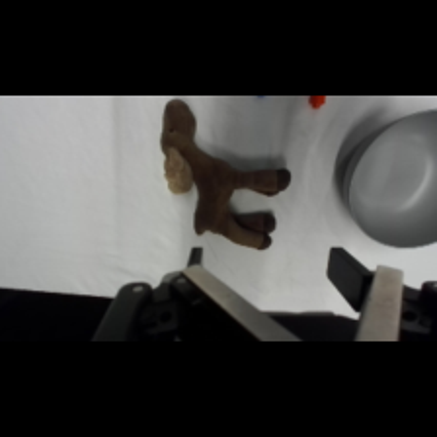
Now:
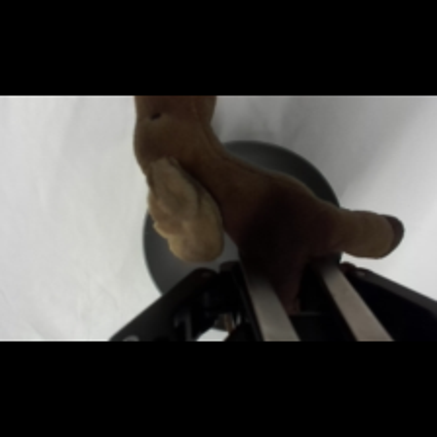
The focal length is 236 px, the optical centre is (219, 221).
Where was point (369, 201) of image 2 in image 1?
out of view
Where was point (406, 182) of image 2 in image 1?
out of view
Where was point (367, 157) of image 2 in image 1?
out of view
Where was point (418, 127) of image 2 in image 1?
out of view
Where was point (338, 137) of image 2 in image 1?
out of view
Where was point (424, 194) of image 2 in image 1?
out of view
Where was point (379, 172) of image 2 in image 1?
out of view
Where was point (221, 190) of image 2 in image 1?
moved
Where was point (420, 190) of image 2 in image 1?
out of view
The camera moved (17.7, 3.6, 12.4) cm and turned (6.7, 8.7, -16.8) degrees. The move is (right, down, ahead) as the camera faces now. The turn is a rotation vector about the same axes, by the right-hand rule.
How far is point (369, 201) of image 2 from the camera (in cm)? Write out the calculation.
Same point in image 1: out of view, so can't triangulate
Depth by eye ≈ 26.0 cm
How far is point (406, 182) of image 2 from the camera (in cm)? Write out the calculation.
Same point in image 1: out of view, so can't triangulate
Depth by eye ≈ 25.6 cm
